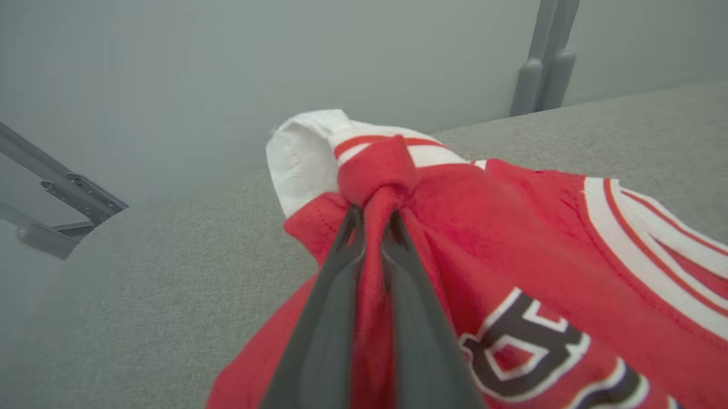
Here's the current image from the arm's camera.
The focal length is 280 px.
(1) Depth reading at the spot at (x=79, y=42) in cm? Leave out the unit.
Solution: 39.9
(2) farther from camera: the spot at (x=447, y=103) or the spot at (x=203, y=40)?
Solution: spot at (x=447, y=103)
(3) Would you say the spot at (x=367, y=83) lies more than 90 cm from where the camera is?
Solution: No.
(4) Work out whether the spot at (x=158, y=217) or the spot at (x=82, y=202) is the more distant one.
Solution: spot at (x=82, y=202)
